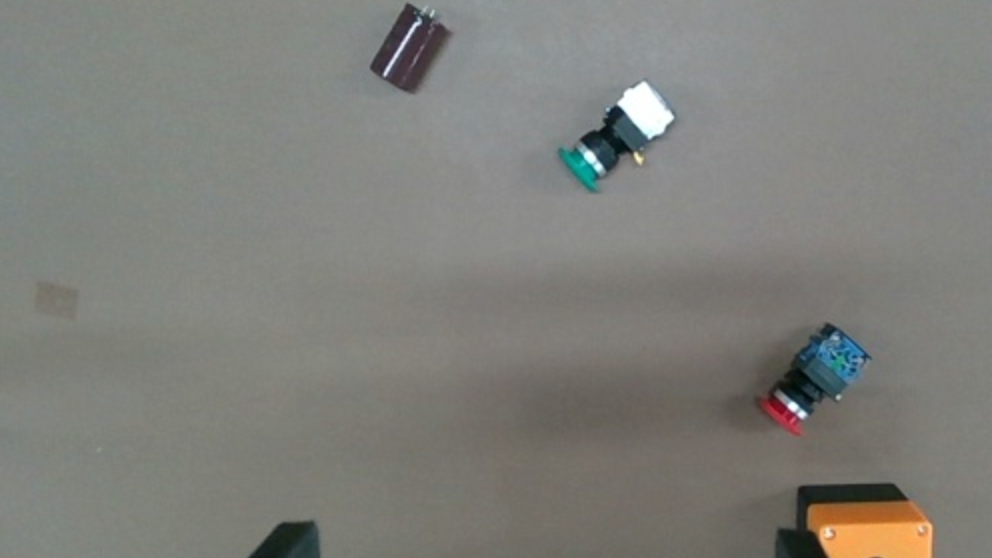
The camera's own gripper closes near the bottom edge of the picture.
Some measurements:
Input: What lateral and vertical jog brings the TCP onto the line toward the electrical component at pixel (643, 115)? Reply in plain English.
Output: Jog 4 centimetres to the right and 12 centimetres up.
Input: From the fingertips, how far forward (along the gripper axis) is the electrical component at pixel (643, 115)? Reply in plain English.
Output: About 36 centimetres along the axis.
